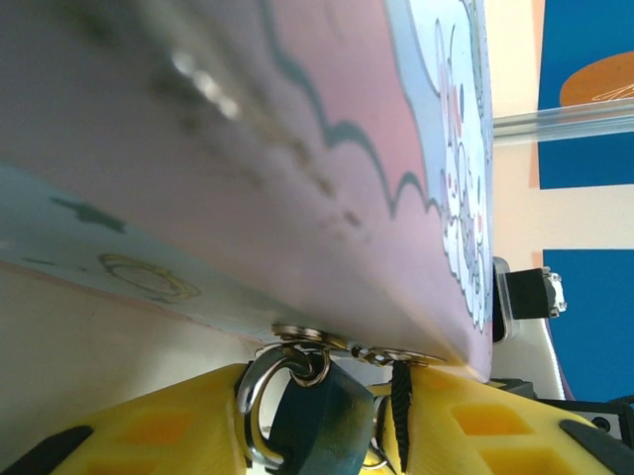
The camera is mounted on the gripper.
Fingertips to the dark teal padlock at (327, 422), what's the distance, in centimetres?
approx. 1.5cm
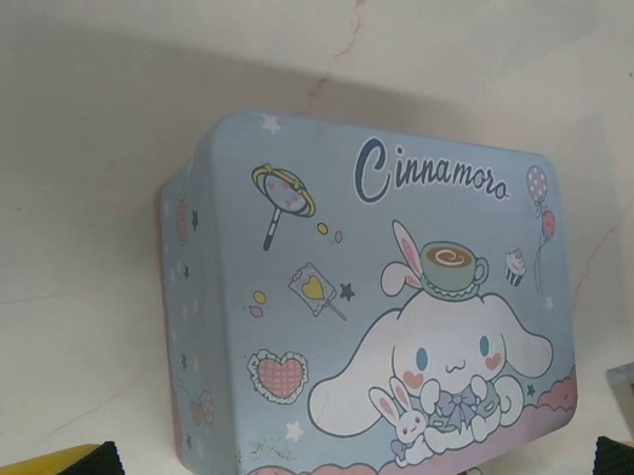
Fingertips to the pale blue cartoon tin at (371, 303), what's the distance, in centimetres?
approx. 7.0cm
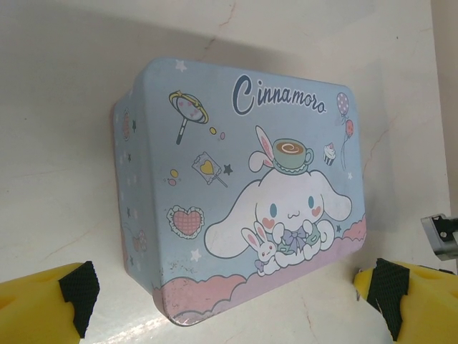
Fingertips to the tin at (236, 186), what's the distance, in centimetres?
approx. 6.1cm
